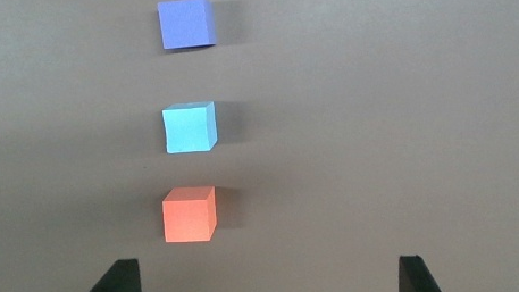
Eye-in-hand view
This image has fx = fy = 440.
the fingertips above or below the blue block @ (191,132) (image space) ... below
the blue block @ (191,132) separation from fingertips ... 43.6 cm
